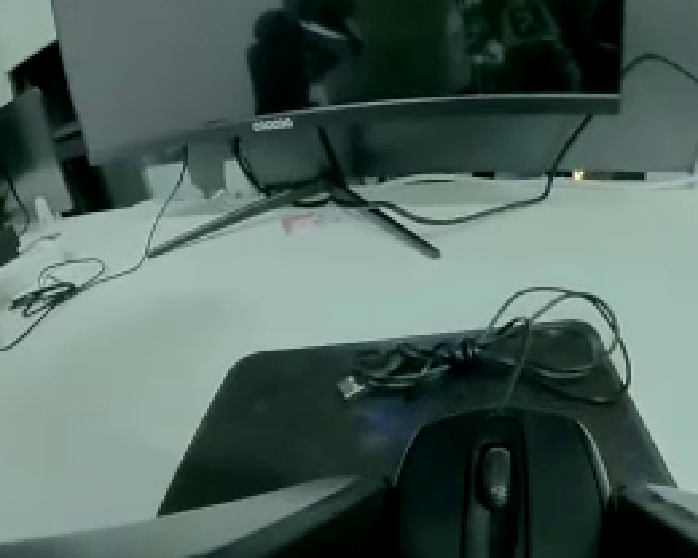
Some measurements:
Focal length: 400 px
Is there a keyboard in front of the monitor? No, there is no keyboard in front of the monitor.
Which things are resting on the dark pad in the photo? A computer mouse and its bundled cable
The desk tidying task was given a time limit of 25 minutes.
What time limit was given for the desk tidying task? The time limit was 25 minutes.
Can you tell how far the black computer mouse at <503, 513> is from the camera (centimetres)? about 9.0 cm
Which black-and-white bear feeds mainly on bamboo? The giant panda
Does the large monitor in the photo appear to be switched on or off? Switched off
